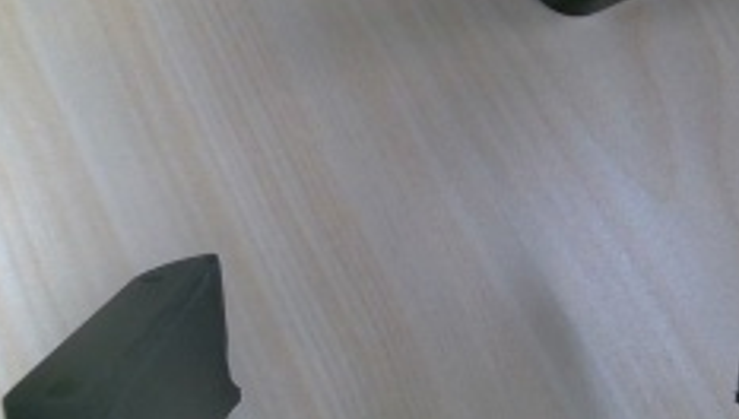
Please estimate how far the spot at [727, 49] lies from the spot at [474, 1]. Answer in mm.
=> Just about 66 mm.
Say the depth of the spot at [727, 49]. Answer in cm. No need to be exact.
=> Around 17 cm.
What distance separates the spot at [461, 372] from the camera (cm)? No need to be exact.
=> 17 cm.
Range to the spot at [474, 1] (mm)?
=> Depth: 179 mm.
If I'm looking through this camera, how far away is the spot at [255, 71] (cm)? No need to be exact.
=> 18 cm or so.
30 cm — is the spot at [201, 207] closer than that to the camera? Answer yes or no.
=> Yes.
